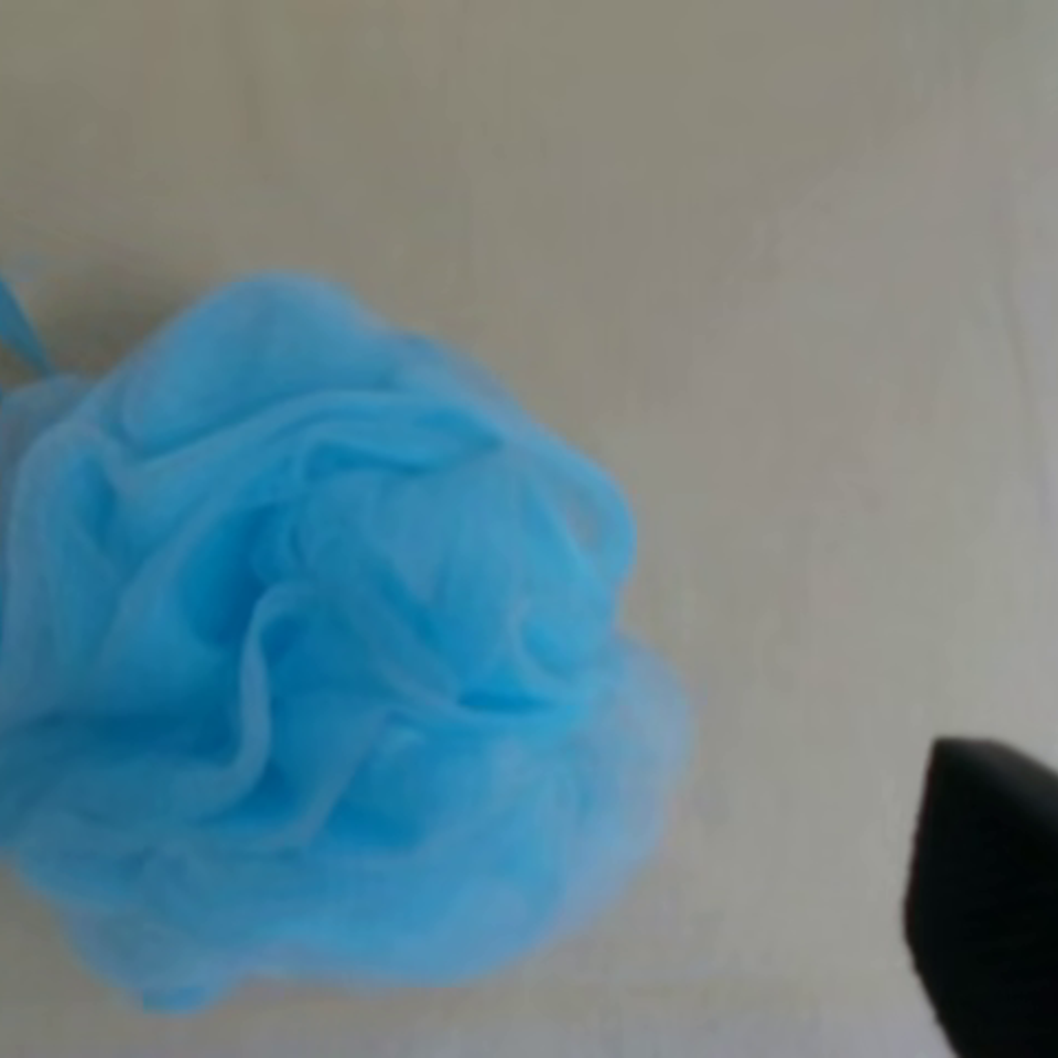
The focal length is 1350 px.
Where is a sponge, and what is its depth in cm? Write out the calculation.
Location: (294, 684)
Edges: (189, 308), (364, 978)
Span in the image = √((364 - 189)² + (978 - 308)²) = 692 px
Physical span ≈ 12.3 cm
Depth = focal length × physical span / span in the image = 1350 × 12.3 / 692 = 24.0 cm
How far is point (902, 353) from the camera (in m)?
0.359
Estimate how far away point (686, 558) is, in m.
0.342
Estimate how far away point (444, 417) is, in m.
0.242
